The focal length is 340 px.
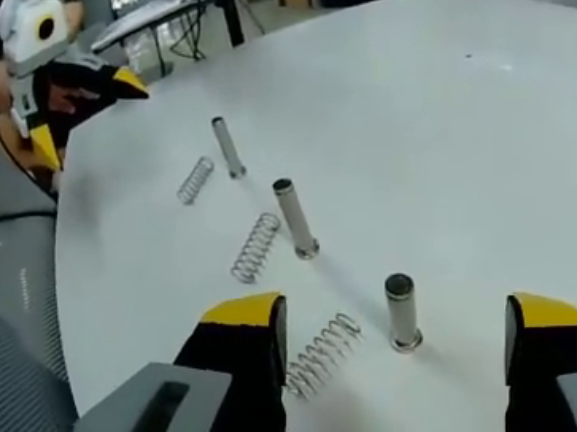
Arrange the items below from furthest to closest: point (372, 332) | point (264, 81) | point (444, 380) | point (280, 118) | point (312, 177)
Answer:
1. point (264, 81)
2. point (280, 118)
3. point (312, 177)
4. point (372, 332)
5. point (444, 380)

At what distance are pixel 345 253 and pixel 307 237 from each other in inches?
1.07

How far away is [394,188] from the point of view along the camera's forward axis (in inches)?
9.74

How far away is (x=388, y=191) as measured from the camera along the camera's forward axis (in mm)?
247

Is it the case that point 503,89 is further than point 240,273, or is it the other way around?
point 503,89

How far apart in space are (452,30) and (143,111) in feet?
1.929

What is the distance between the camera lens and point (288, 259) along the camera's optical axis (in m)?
0.227

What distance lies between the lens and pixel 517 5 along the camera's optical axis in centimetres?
62.0

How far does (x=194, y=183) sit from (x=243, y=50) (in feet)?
1.575

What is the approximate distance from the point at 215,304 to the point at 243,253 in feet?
0.145

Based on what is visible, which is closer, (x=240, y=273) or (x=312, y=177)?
(x=240, y=273)

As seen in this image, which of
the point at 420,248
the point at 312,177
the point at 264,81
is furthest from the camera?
the point at 264,81

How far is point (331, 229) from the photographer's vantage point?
0.775 feet

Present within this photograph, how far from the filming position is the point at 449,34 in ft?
1.617

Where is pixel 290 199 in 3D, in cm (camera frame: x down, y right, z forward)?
(-0.9, 0.1, 19.2)

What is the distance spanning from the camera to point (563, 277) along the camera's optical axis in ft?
0.487

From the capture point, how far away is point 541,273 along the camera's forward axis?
0.156 meters

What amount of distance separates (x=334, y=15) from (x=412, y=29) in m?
0.313

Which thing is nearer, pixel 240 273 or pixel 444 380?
pixel 444 380

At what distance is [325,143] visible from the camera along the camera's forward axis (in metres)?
0.317

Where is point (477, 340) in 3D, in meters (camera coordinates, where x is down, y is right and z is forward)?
(0.070, 0.092, 0.148)

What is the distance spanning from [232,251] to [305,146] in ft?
0.437

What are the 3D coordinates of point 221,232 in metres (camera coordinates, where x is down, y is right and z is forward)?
(0.014, -0.053, 0.264)
